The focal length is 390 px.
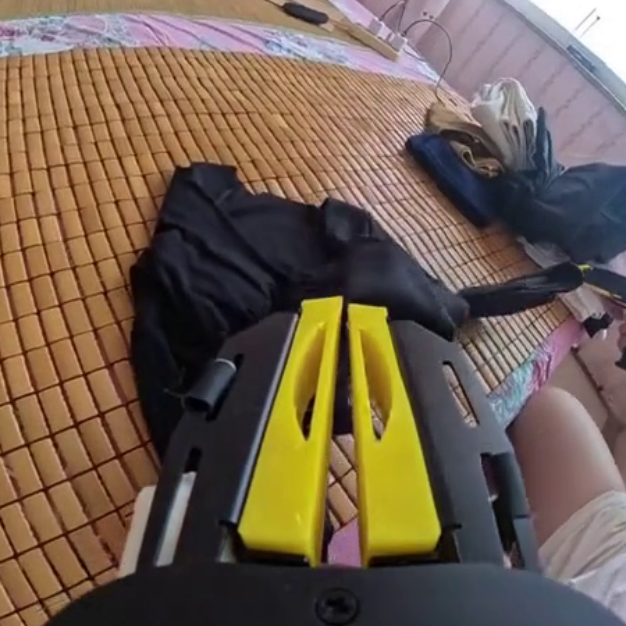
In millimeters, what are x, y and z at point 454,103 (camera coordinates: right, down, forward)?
(559, -851, 1377)

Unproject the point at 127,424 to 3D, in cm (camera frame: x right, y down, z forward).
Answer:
(-20.5, 12.2, 39.6)

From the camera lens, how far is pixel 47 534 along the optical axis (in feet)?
0.995

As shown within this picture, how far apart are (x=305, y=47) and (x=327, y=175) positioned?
0.668m

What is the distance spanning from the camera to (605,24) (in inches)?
54.46

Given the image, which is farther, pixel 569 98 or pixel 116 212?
pixel 569 98

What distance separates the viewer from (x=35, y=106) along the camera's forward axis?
54.9 centimetres

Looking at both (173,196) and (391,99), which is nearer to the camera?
(173,196)

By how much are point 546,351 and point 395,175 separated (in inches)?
21.60

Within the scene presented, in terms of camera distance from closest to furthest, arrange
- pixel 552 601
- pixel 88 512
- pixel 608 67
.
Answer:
pixel 552 601
pixel 88 512
pixel 608 67

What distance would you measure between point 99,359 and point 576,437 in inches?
29.92

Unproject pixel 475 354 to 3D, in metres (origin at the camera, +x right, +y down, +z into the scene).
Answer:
(0.295, 0.077, 0.673)

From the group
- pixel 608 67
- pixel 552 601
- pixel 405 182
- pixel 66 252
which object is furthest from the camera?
pixel 608 67

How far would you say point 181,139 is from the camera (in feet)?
2.144

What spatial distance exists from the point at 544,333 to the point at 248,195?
725 millimetres

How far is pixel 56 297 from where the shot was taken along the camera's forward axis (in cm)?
43.0

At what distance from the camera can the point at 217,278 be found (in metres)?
0.515

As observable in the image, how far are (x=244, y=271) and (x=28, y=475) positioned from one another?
1.197 feet

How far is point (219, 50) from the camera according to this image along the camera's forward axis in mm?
876

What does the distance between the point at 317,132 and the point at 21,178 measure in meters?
0.619

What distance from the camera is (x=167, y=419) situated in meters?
0.396

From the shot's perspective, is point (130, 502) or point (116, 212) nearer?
point (130, 502)

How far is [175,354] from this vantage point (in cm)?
45.1
